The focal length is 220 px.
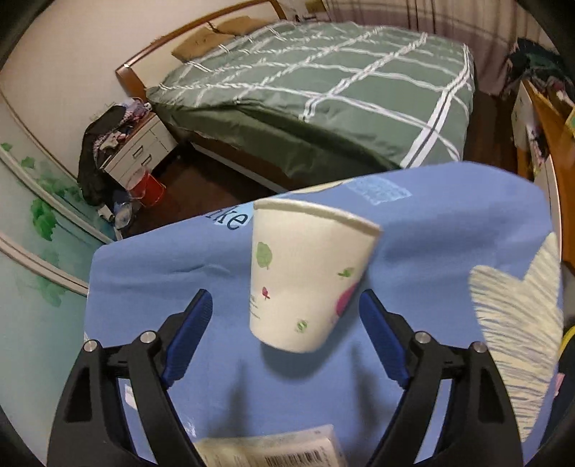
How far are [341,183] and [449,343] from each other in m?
0.176

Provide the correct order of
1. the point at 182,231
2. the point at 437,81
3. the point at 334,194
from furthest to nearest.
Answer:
1. the point at 437,81
2. the point at 182,231
3. the point at 334,194

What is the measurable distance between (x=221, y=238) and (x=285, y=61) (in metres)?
1.146

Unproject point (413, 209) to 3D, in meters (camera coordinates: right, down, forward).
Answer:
(0.109, -0.022, 0.164)

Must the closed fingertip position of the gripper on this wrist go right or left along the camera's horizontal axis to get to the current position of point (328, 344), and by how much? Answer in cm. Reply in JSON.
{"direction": "right", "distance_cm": 3.3}

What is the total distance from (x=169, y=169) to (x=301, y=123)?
60.05 inches

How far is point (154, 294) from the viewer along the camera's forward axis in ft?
0.685

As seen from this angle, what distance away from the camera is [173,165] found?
5.483 feet

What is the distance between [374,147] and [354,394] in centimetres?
51.5

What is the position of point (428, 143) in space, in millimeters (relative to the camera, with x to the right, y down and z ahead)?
(346, -221, 414)

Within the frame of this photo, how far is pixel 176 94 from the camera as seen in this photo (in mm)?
1099

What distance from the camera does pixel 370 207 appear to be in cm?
17.5

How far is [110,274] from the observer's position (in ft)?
0.775

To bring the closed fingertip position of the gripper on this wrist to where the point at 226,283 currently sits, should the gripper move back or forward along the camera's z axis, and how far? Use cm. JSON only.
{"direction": "forward", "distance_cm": 6.4}

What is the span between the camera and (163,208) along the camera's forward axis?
1.473m

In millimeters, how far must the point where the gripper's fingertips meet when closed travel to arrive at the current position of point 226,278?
85

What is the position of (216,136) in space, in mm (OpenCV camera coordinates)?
(-345, -505, 1005)

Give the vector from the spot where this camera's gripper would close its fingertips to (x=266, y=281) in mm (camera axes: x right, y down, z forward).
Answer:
(-12, -9, 1)

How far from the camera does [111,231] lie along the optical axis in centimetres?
139.6

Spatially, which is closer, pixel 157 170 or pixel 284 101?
pixel 284 101

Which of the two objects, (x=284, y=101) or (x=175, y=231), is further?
(x=284, y=101)

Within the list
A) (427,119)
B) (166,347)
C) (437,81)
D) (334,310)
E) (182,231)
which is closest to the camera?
(166,347)

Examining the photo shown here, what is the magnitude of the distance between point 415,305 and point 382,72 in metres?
0.881

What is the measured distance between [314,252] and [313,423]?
138 mm

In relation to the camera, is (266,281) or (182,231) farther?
(182,231)

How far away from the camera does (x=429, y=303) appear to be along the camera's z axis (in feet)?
0.466

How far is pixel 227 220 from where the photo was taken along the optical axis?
20.9 centimetres
